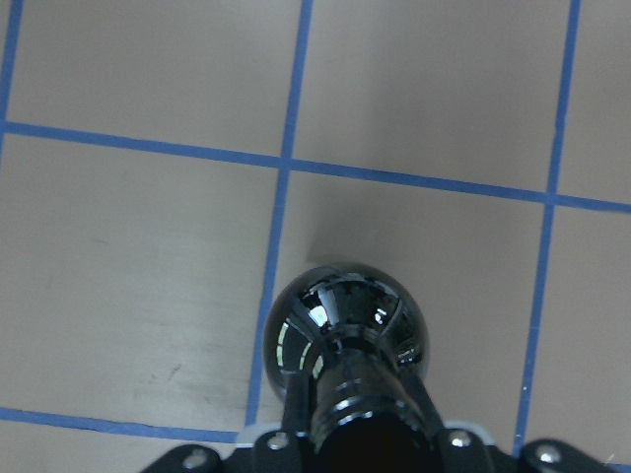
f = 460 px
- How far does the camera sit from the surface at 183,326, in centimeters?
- Around 39.0 cm
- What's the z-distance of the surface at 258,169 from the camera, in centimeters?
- Around 39.3 cm
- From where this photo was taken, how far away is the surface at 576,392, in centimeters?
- Around 41.5 cm
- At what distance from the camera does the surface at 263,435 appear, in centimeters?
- Around 11.6 cm
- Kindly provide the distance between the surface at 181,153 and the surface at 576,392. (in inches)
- Around 16.2 in
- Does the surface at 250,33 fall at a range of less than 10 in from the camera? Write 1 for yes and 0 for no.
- 0
